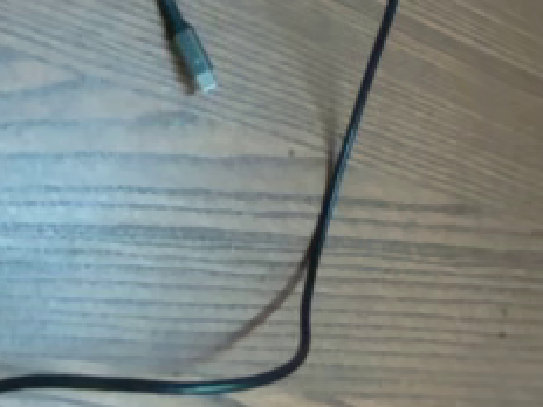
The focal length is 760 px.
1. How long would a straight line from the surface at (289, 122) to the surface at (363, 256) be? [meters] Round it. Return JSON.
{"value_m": 0.08}
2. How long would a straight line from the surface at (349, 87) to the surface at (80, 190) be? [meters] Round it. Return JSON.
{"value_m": 0.16}
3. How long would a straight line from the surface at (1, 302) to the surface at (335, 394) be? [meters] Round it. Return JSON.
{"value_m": 0.17}
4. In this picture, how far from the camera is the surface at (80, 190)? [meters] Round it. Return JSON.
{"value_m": 0.33}
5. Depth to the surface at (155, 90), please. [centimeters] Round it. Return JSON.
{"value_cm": 35}
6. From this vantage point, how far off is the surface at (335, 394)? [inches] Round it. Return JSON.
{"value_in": 15}
